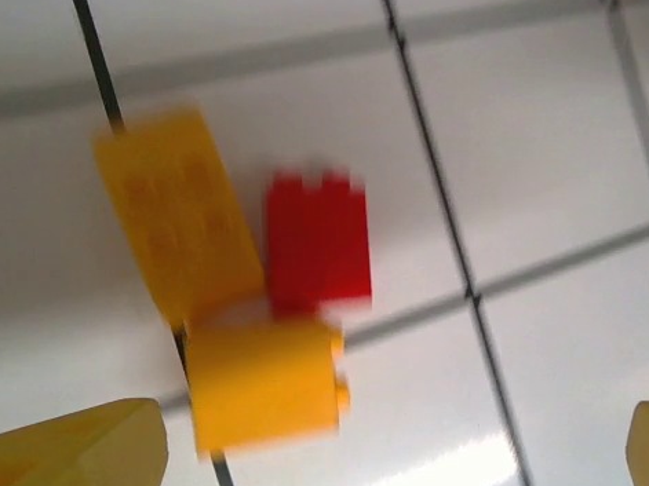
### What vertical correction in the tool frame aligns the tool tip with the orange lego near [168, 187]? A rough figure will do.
14 millimetres up.

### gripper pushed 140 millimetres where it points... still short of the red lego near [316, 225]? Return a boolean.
False

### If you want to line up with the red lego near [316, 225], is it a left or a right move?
Left.

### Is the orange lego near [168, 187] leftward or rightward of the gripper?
Left.

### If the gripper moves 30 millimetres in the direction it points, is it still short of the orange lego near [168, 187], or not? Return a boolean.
True

